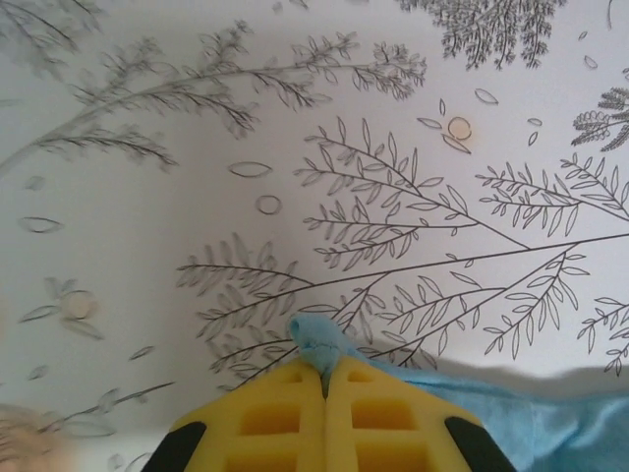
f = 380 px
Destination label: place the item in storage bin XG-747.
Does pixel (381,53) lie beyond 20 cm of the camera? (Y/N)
N
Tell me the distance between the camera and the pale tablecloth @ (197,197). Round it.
10 cm
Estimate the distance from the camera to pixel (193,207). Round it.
10 cm
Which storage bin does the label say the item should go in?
The label says it should go in storage bin XG-747.
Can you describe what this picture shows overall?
A yellow two-fingered gripper reaches in from the bottom edge and pinches a piece of light blue fabric. Behind it is a pale surface printed with dark line drawings of leafy branches, scattered leaves and a few small circles.
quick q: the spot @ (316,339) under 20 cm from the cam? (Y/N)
Y
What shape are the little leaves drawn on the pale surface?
They are narrow ovals with pointed ends.
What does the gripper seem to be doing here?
It seems to be gripping and handling a piece of soft blue cloth.
